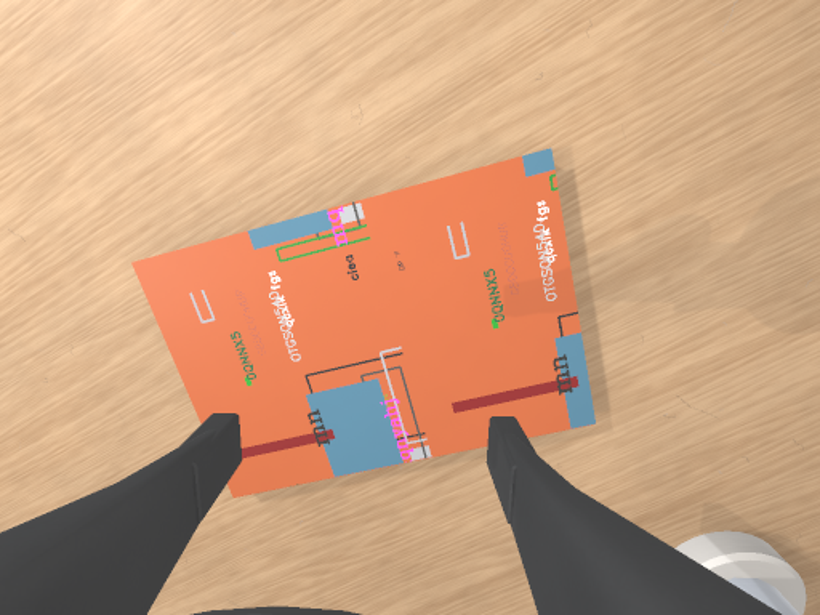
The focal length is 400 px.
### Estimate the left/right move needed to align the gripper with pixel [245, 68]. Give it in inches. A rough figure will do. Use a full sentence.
Lining my fingers up with pixel [245, 68] takes a sideways move of 3 inches to the left.

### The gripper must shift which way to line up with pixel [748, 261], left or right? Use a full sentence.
With respect to the fingers, pixel [748, 261] is located on the right.

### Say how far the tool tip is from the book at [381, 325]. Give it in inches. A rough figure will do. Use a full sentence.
The straight-line distance between the gripper tips and the book at [381, 325] is 4 inches.

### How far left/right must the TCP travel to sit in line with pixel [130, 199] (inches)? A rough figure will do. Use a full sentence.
The side-to-side move that centers the gripper on pixel [130, 199] is 6 inches to the left.

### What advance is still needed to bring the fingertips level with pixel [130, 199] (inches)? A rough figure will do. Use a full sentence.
For the fingertips to be even with pixel [130, 199], the arm must advance 5 inches.

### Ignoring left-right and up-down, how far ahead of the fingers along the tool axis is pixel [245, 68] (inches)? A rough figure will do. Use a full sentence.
The approach-axis offset between the TCP and pixel [245, 68] is 5 inches.

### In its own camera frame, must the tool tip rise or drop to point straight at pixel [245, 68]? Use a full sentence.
Going by the hand-eye camera, the hand must shift toward pixel [245, 68] up.

